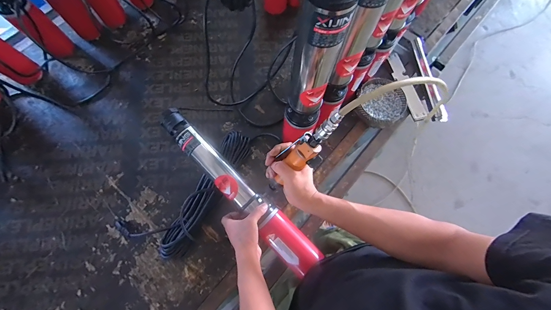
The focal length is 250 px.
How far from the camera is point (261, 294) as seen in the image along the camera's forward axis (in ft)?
1.387

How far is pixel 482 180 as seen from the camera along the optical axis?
157.6cm

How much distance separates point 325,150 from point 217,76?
0.396m

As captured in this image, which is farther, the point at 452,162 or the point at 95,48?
the point at 452,162

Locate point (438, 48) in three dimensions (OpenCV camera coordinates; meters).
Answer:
(1.083, -0.703, 1.625)

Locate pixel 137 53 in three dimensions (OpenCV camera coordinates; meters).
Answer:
(-0.433, -0.319, 0.771)

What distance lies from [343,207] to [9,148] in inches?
34.22

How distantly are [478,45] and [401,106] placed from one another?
177.6 cm

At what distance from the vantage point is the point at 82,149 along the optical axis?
67.0cm

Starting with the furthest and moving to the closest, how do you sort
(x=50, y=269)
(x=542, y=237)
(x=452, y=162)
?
(x=452, y=162) > (x=50, y=269) > (x=542, y=237)

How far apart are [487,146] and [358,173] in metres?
1.505

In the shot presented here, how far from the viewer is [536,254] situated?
10.82 inches

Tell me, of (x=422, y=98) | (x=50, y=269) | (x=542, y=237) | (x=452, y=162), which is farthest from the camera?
(x=452, y=162)

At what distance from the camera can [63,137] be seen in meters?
0.683

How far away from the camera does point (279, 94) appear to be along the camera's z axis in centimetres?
75.2

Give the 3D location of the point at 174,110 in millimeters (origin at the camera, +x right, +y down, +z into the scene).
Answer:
(-254, -110, 615)

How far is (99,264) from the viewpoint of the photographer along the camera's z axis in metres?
0.596

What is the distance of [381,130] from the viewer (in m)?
0.724

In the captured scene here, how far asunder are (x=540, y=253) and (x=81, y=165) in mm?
901

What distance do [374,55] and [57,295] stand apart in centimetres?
94.4

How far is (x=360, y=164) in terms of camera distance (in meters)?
0.684

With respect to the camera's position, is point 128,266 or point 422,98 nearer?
point 128,266

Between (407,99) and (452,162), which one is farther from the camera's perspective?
(452,162)
